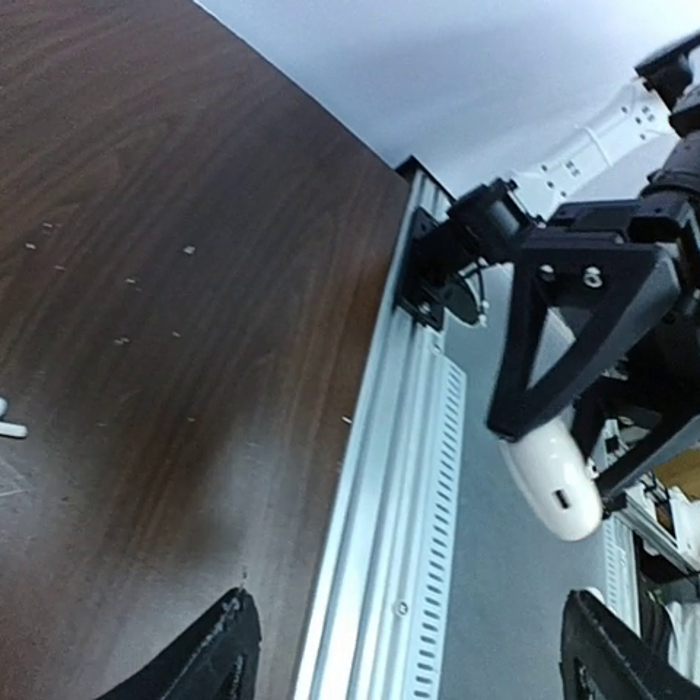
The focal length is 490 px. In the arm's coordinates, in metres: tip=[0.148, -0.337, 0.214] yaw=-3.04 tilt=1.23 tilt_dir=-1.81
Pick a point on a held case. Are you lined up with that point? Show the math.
Held case: at (556, 479)
Going straight down, the gripper lands at: (146, 634)
Gap right in the picture ≈ 0.058 m
Gap up in the picture ≈ 0.048 m
Picture right, in the arm's axes = (cos(yaw), sin(yaw)) = (cos(-3.04), sin(-3.04)) = (-0.995, -0.101)
Picture up, in the arm's axes = (-sin(yaw), cos(yaw)) = (0.101, -0.995)
Move = gap right × picture right + gap up × picture up = 0.058 × (-0.995, -0.101) + 0.048 × (0.101, -0.995) = (-0.053, -0.054) m
Target = tip + move = (0.148, -0.337) + (-0.053, -0.054) = (0.095, -0.391) m
Length of the move = √((-0.053)² + (-0.054)²) = 0.076 m
Lined up (within 0.02 m)? 0.076 ≥ 0.02, so no
